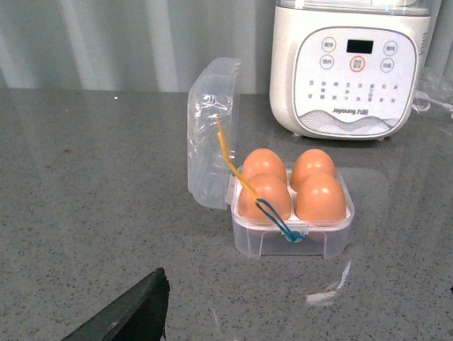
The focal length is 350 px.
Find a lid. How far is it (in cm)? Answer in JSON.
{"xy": [212, 96], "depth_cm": 22.4}
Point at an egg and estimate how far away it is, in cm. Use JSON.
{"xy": [312, 162], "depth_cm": 31.5}
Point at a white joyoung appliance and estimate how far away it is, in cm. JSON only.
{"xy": [349, 48], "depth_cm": 41.6}
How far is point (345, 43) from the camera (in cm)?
41.4
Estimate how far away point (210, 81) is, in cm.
22.9
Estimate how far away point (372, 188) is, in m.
0.402
